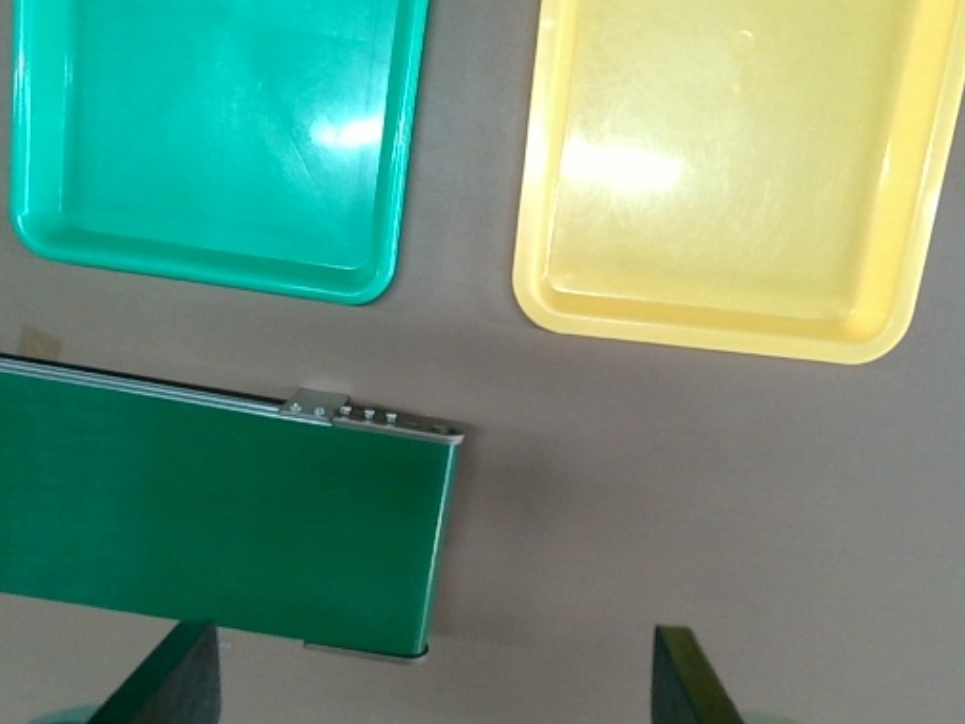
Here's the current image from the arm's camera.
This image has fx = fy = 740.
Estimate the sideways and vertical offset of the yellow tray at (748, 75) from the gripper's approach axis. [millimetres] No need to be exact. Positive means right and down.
(180, -217)
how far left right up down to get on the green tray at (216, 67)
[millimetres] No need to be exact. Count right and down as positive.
(-166, -223)
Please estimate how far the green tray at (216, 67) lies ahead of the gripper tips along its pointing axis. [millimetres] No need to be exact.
347
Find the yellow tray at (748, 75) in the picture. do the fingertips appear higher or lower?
lower
